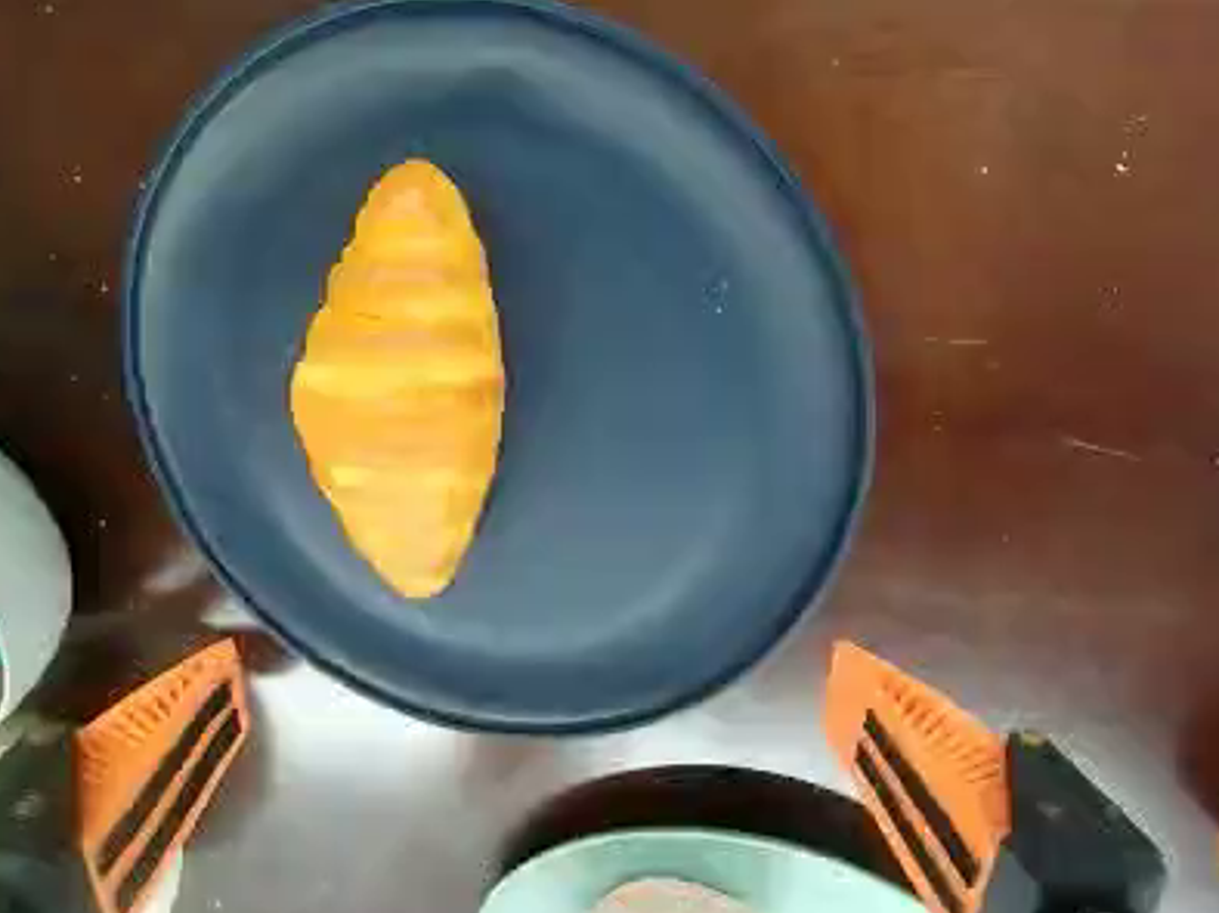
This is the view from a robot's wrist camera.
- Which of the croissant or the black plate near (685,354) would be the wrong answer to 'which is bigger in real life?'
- the croissant
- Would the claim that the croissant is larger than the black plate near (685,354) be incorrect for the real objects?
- yes
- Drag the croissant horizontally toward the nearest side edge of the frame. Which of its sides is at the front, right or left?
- left
